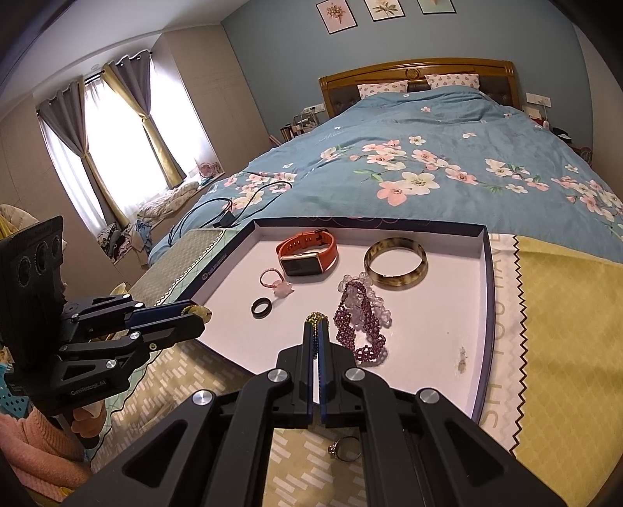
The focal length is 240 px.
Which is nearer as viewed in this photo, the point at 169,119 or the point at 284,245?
the point at 284,245

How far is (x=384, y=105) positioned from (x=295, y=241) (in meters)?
1.71

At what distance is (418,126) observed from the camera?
31.60 inches

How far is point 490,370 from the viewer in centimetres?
9.9

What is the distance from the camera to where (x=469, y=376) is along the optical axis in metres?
0.13

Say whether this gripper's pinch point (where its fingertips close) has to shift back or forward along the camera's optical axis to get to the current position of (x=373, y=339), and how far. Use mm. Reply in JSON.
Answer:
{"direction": "forward", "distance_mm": 39}

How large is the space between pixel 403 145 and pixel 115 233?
2.19 meters

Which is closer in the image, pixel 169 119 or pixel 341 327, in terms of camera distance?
pixel 341 327

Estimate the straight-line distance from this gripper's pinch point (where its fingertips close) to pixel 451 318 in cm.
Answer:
11.3

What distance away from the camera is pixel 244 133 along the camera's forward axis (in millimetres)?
2349

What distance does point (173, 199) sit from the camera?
6.189 ft

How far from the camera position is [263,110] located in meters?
2.40

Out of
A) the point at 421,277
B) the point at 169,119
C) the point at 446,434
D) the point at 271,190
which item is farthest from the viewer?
the point at 169,119

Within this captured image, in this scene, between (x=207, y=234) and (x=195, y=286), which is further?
(x=207, y=234)

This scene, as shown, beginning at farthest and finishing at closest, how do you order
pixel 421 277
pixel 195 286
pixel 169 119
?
pixel 169 119, pixel 195 286, pixel 421 277

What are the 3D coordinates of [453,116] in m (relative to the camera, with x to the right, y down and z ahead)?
(0.817, -0.891, 1.000)

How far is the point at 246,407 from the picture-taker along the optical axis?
0.206 ft

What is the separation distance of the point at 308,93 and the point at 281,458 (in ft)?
8.95

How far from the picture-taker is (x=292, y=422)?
66 mm

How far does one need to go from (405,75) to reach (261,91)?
5.468 feet

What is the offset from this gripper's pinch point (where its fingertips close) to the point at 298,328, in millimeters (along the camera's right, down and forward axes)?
(-14, 15, 79)

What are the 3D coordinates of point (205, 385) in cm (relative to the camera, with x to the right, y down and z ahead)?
(-10.0, 10.7, 18.8)

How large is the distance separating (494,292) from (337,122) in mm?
1646

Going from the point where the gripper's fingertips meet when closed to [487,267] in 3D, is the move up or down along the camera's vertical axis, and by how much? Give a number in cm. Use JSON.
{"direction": "up", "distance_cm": 3.9}

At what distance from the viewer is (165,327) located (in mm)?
134

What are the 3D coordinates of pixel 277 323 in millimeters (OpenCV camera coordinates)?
(-33, 49, 219)

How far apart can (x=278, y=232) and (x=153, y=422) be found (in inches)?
11.20
